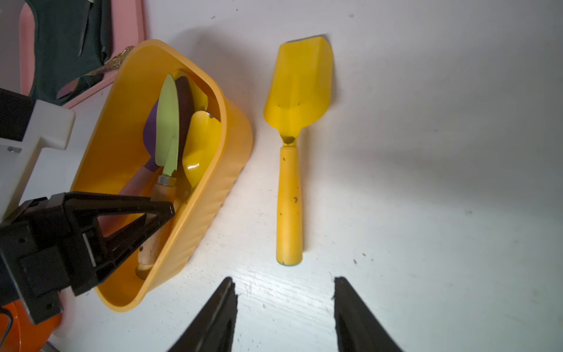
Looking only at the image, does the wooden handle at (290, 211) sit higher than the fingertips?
Yes.
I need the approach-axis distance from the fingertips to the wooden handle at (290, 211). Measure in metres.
That'd be 0.078 m.
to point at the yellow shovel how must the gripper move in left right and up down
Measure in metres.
Adjust 0.013 m to the right and 0.063 m up.
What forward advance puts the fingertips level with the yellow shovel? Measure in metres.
I'd say 0.116 m.
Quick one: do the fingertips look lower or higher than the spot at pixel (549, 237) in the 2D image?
The fingertips are lower in the 2D image.
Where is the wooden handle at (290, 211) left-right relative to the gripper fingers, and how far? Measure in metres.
0.007 m to the right or so.
